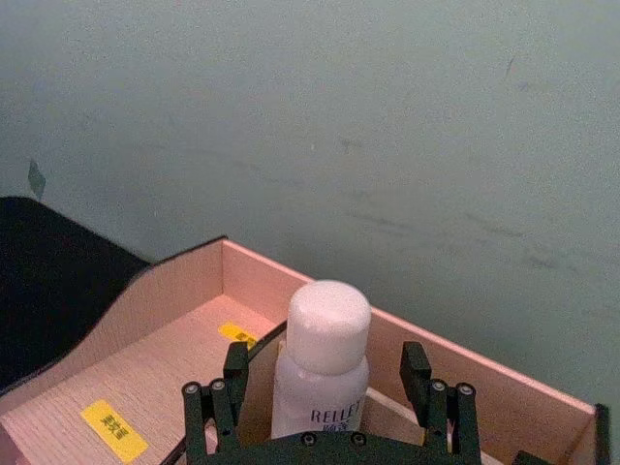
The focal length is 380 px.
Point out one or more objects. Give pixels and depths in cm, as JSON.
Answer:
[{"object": "facial cleanser", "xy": [327, 320], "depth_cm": 15.2}]

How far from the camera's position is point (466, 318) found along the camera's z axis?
0.308 meters

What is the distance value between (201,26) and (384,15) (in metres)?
0.188

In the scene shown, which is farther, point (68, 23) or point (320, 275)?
point (68, 23)

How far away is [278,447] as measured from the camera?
3.97 inches

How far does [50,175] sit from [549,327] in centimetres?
73.2

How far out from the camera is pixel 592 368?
0.875 ft

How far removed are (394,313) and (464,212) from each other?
0.115 m

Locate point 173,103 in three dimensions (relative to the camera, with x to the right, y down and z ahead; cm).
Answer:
(-14.7, -14.2, 41.7)

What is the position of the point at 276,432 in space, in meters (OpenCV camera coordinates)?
(-0.016, 0.100, 0.189)

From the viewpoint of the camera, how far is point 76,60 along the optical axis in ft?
1.623

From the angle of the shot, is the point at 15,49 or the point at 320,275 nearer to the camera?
the point at 320,275

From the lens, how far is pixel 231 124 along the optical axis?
1.250 feet

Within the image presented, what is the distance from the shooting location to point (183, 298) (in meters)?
0.309

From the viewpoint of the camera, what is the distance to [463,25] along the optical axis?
0.795 ft

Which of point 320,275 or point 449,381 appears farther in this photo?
point 320,275

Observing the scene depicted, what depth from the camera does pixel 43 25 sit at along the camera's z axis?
0.510 meters

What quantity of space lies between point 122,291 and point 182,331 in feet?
0.192
